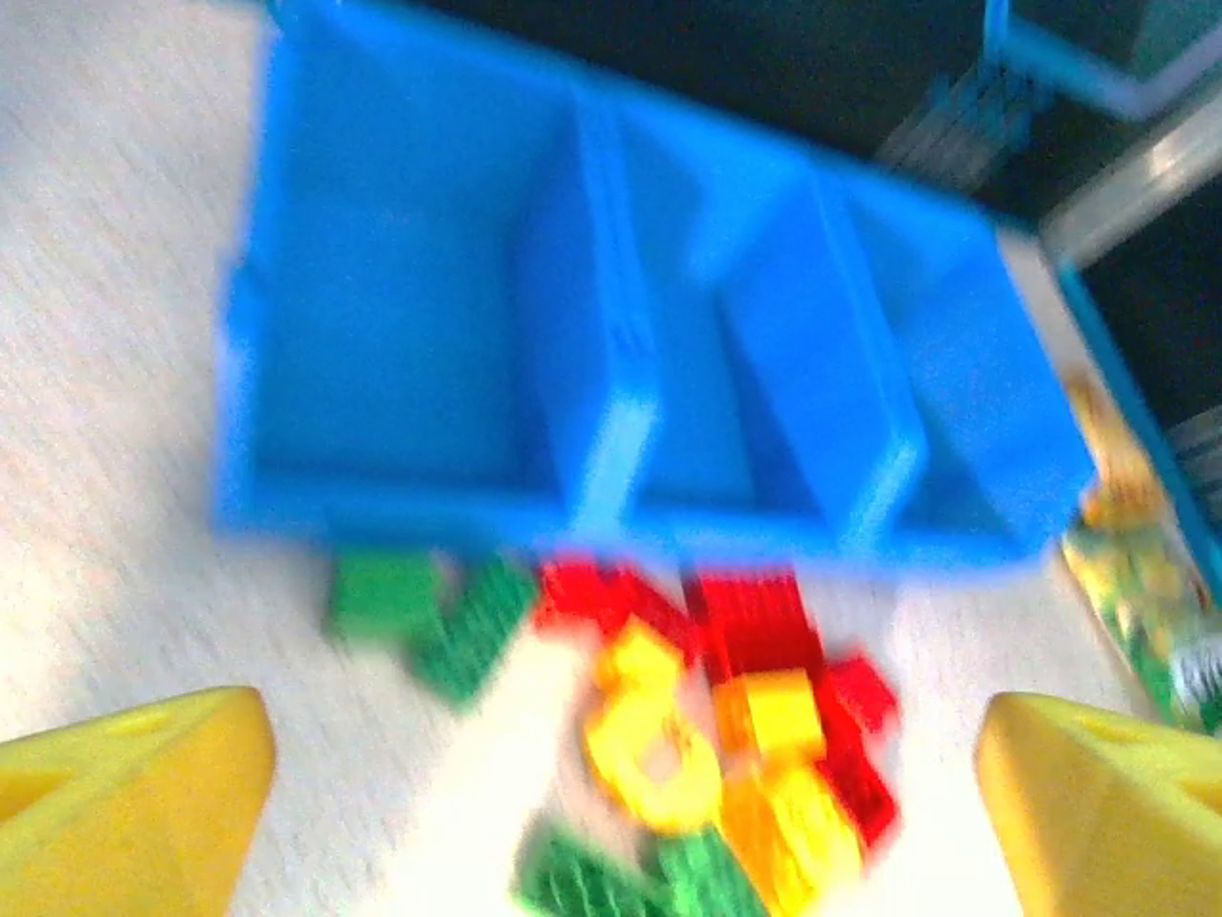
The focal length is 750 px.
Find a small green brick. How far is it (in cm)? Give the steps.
Position in the image: (384, 593)
Edges: (333, 592), (438, 601)
Apparent span = sqrt((438 - 333)^2 + (601 - 592)^2) = 105 px
Physical span ≈ 4.2 cm
Distance from the camera = focal length * physical span / apparent span = 750 * 4.2 / 105 = 30.0 cm
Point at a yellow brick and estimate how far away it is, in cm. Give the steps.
Position in the image: (766, 707)
Edges: (717, 721), (817, 712)
Apparent span = sqrt((817 - 717)^2 + (721 - 712)^2) = 100 px
Physical span ≈ 5.0 cm
Distance from the camera = focal length * physical span / apparent span = 750 * 5.0 / 100 = 37.5 cm
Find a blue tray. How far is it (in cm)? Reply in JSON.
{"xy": [554, 306], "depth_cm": 37.2}
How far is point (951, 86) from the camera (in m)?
0.650
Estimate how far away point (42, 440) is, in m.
0.303
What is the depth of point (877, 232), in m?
0.510
